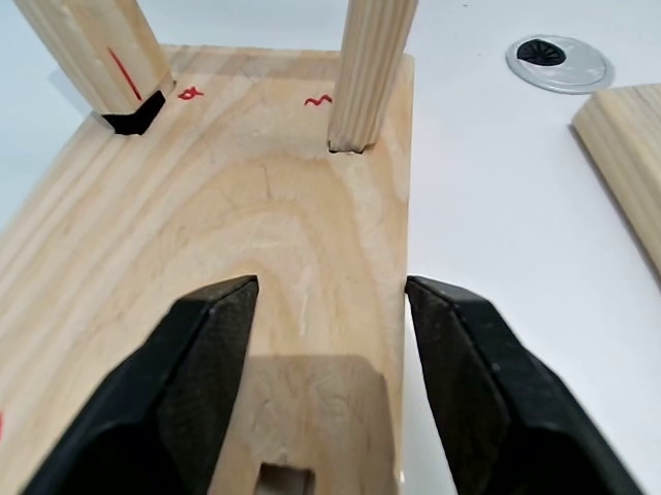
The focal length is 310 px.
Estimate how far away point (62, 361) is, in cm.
9.8
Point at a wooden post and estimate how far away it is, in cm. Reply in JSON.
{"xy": [377, 28], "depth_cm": 9.6}
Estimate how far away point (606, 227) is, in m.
0.123
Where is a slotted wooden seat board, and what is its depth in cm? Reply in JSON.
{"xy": [232, 188], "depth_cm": 13.0}
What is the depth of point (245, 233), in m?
0.119
